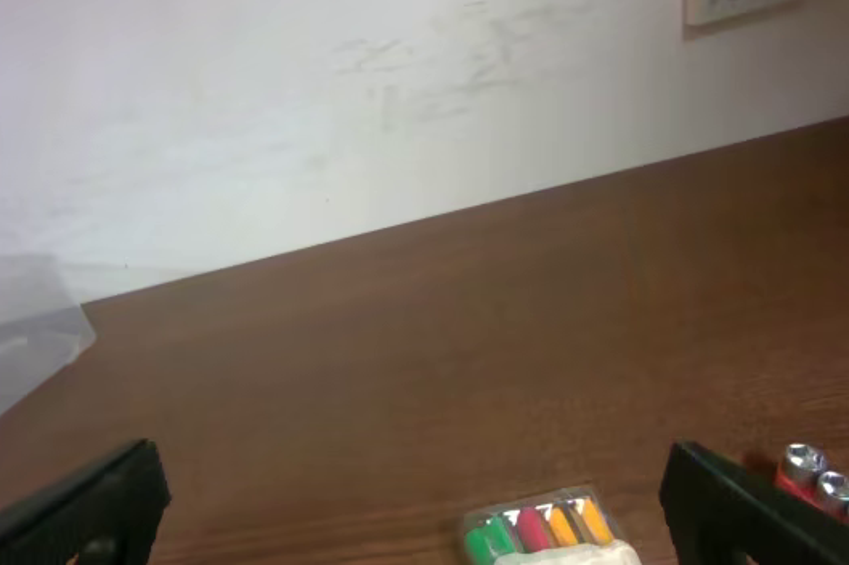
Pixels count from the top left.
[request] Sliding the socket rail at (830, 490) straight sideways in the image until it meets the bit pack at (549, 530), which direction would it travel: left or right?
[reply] left
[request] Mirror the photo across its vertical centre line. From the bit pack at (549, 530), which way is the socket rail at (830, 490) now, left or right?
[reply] left
